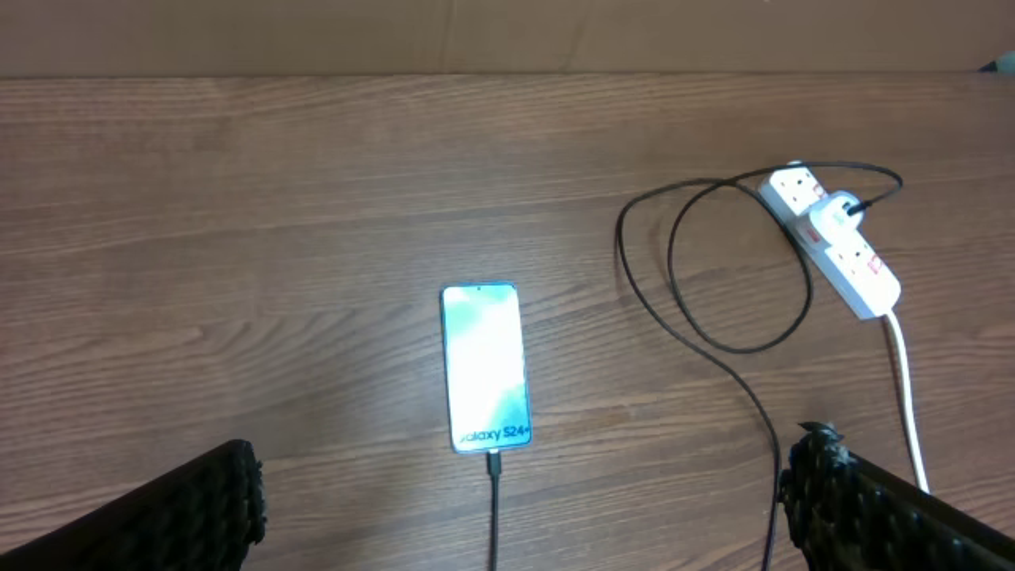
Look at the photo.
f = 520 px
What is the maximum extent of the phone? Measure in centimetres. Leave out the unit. 15.6
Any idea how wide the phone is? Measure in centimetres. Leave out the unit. 7.7
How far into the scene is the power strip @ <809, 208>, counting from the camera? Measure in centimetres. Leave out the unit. 58.6
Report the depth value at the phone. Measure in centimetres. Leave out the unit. 50.8
